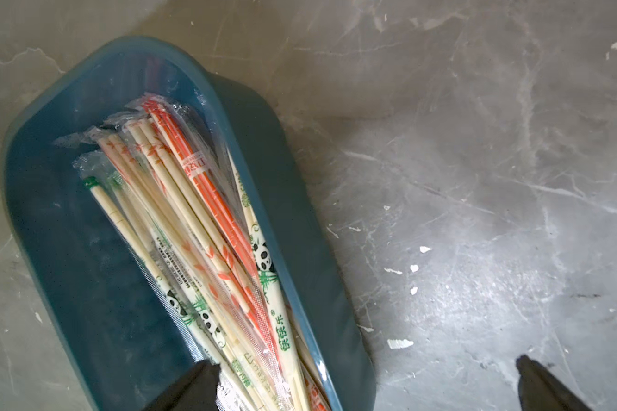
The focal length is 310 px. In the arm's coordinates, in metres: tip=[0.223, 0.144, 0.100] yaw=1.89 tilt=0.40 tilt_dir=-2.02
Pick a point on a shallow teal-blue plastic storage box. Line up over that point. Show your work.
Shallow teal-blue plastic storage box: pixel (124, 346)
Where the gripper would land: (404, 258)
Offset right in the image ≈ -0.167 m
Offset up in the image ≈ -0.056 m
Image right, in the arm's axes = (cos(yaw), sin(yaw)) = (cos(1.89), sin(1.89)) = (-0.314, 0.949)
Image up, in the arm's axes = (-sin(yaw), cos(yaw)) = (-0.949, -0.314)
Move = offset right × image right + offset up × image up = -0.167 × (-0.314, 0.949) + (-0.056) × (-0.949, -0.314) = (0.106, -0.141) m
Goal = tip + move = (0.223, 0.144) + (0.106, -0.141) = (0.329, 0.003) m
Length of the move = √(0.106² + (-0.141)²) = 0.176 m
Lined up before the move (within 0.02 m)? 0.176 ≥ 0.02, so no
